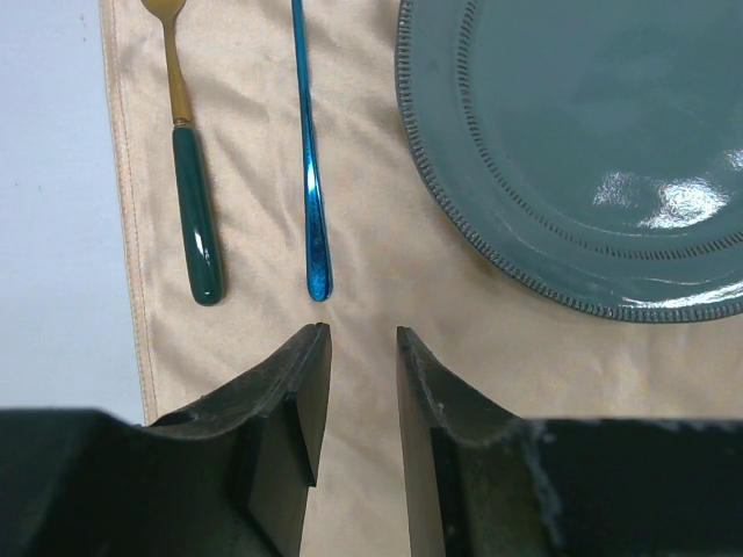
I need to move sideways to line up with the plate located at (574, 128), and the move is 9 cm to the right.
If you compare the teal handle and the blue fork, the one nearest the gripper jaws is the blue fork.
Ignoring sideways offset, the plate is ahead of the fingertips along the gripper's pointing direction by 9 cm.
